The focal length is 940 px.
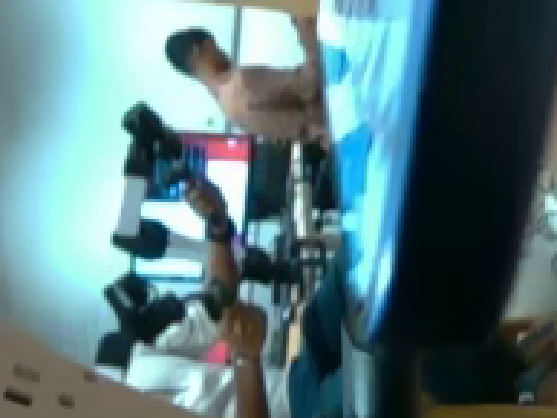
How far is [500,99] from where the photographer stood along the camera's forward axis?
43 mm

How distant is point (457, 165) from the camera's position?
0.045m

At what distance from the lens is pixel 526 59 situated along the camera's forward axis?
42 millimetres

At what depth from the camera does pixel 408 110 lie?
4.5cm

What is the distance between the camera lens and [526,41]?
4.2cm

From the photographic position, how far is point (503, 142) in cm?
4.4

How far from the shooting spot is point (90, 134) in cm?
423.4
